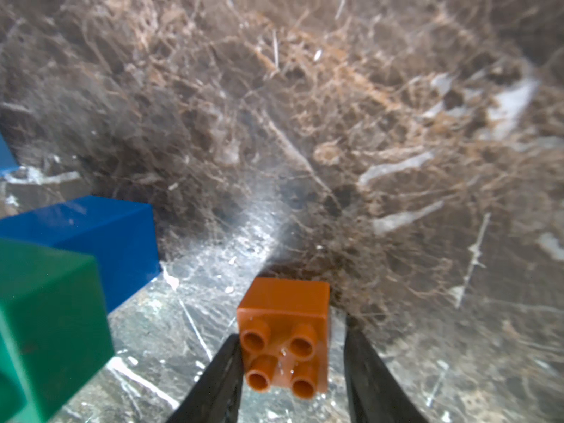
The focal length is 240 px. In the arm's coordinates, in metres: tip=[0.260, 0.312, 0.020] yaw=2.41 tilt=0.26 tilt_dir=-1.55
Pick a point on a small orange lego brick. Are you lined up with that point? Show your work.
Small orange lego brick: at (284, 330)
Where the gripper would land: (297, 345)
Gap right in the picture ≈ -0.003 m
Gap up in the picture ≈ 0.016 m
Picture right, in the arm's axes = (cos(yaw), sin(yaw)) = (cos(2.41), sin(2.41)) = (-0.744, 0.668)
Picture up, in the arm's axes = (-sin(yaw), cos(yaw)) = (-0.668, -0.744)
Move = gap right × picture right + gap up × picture up = -0.003 × (-0.744, 0.668) + 0.016 × (-0.668, -0.744) = (-0.008, -0.014) m
Goal = tip + move = (0.260, 0.312) + (-0.008, -0.014) = (0.252, 0.298) m
Length of the move = √((-0.008)² + (-0.014)²) = 0.016 m
Lined up (within 0.02 m)? 0.016 < 0.02, so yes
